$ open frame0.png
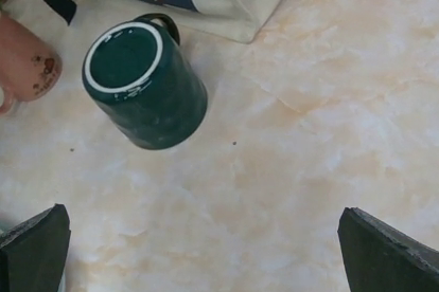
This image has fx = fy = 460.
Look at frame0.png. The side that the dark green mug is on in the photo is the left.
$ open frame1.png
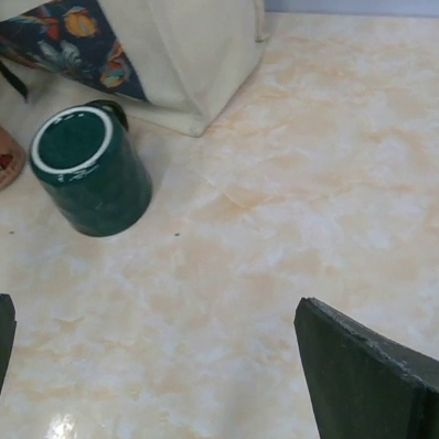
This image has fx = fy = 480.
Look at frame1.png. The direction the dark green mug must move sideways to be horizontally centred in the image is right.
